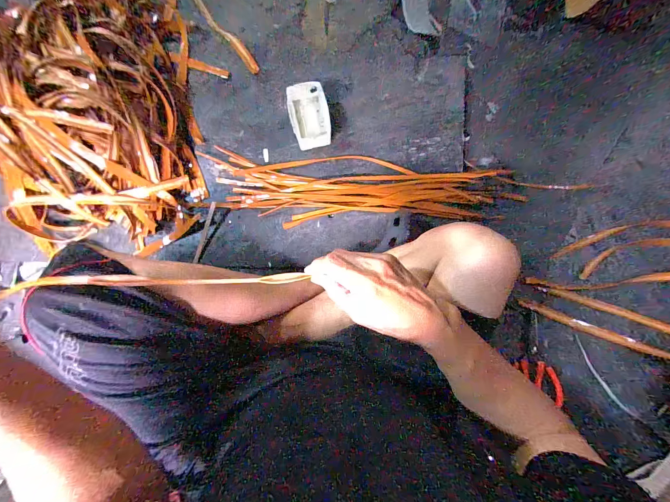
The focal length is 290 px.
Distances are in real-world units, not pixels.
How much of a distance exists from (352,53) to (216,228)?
431mm

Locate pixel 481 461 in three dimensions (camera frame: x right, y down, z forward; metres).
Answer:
(0.150, 0.217, 0.297)

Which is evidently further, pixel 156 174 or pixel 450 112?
pixel 450 112

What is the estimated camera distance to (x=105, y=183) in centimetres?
49.5

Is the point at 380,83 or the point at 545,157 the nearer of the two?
the point at 545,157

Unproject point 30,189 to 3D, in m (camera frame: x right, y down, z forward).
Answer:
(-0.540, -0.109, 0.510)

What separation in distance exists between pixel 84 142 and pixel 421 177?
0.588 m

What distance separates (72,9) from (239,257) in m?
0.504

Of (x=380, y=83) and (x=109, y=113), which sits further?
(x=380, y=83)

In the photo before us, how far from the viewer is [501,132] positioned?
566mm

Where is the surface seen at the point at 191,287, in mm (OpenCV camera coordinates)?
(-202, 52, 404)

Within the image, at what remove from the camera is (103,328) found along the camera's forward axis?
339 mm

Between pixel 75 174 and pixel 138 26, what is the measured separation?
11.84 inches

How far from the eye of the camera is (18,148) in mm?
465

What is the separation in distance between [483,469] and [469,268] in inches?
8.29

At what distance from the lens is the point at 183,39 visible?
55.7 cm

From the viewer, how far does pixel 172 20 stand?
0.567 metres

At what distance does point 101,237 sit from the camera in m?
0.538

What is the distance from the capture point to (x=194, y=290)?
1.329ft

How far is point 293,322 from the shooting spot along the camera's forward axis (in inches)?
18.04

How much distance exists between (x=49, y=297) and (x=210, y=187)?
292 mm
